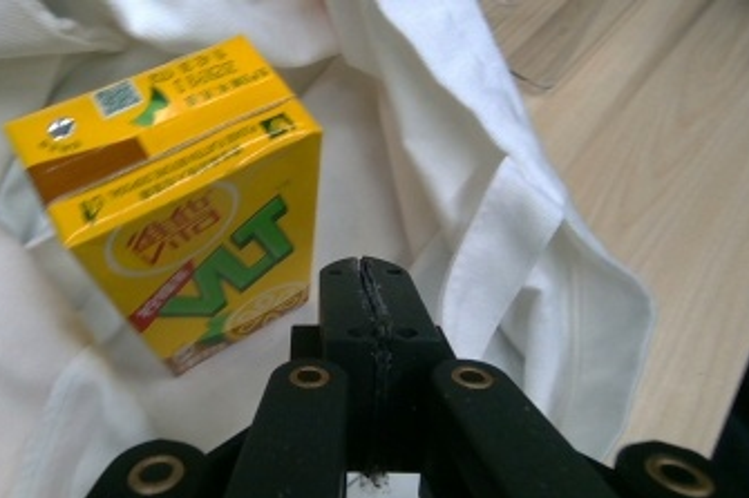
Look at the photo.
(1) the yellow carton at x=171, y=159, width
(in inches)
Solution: Something like 2.4 in.
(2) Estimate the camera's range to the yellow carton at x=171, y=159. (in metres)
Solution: The yellow carton at x=171, y=159 sits about 0.108 m away.
